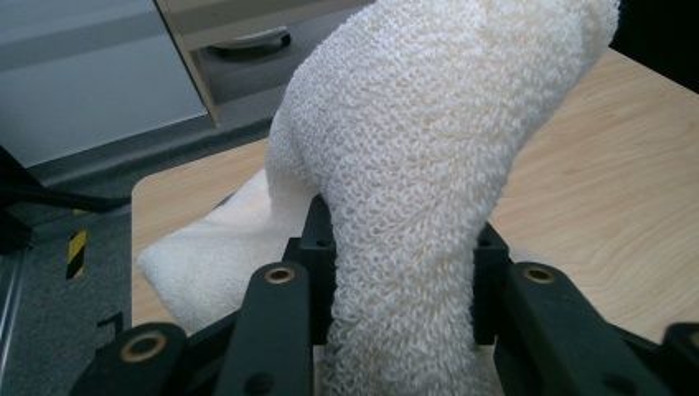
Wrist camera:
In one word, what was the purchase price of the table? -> Unknown
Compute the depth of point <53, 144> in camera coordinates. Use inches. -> 52.1
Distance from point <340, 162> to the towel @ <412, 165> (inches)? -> 0.7
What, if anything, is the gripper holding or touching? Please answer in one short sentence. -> The gripper is holding a cream-coloured, textured cloth.
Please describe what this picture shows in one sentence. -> The picture shows a black two-jawed gripper grasping a cream, looped-texture cloth above a light wood-effect table, with a grey floor visible in the background.
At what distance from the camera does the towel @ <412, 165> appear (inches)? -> 3.1
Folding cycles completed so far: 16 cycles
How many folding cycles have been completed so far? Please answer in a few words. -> 16 cycles completed.
